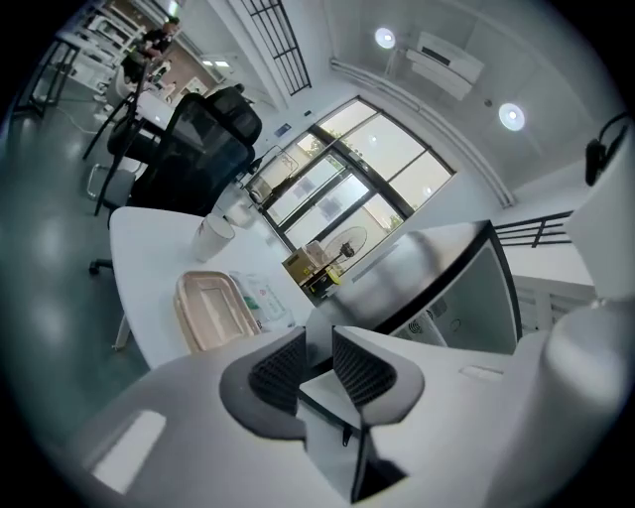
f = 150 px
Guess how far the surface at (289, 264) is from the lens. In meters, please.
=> ~2.476 meters.
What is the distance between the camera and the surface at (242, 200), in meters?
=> ~3.189 meters.
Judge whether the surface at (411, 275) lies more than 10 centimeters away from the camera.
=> Yes.
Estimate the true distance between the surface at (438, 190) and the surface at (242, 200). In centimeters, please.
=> ~428.5 centimeters.
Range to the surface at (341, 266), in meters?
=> ~3.016 meters.
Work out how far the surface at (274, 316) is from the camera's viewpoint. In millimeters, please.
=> ~327 millimeters.
